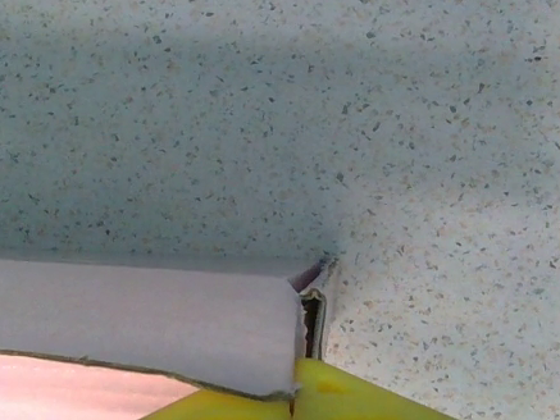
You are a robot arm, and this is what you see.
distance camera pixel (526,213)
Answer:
Its depth is about 217 mm.
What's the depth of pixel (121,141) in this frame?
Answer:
It's about 243 mm away.
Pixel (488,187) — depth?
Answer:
220 mm or so.
